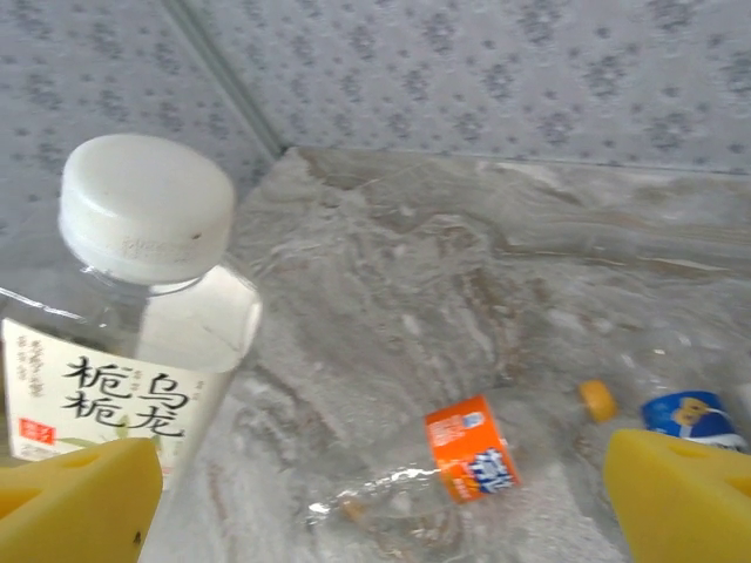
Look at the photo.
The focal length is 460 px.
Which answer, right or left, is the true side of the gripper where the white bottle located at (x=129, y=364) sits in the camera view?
left
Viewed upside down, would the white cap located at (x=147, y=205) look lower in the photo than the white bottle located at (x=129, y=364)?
yes
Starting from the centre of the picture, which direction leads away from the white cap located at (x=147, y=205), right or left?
right
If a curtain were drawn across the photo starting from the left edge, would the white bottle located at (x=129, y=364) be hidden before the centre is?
yes
